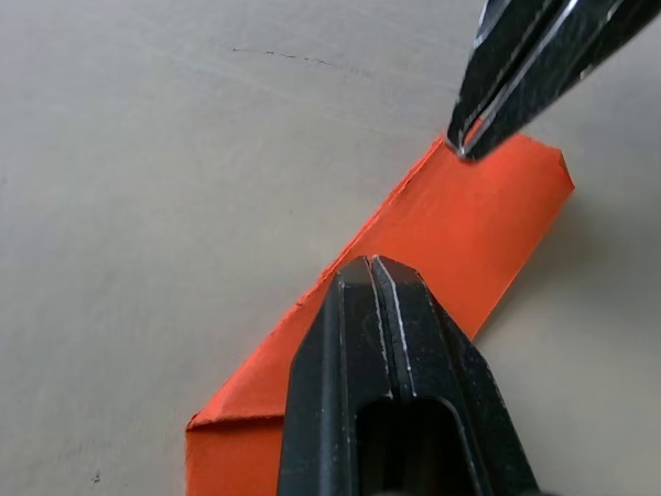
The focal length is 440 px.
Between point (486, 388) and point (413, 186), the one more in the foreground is point (486, 388).
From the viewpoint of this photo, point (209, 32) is 14.0 centimetres away.
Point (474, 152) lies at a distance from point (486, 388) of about 4.7 centimetres.
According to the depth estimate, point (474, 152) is 8.8 centimetres from the camera.
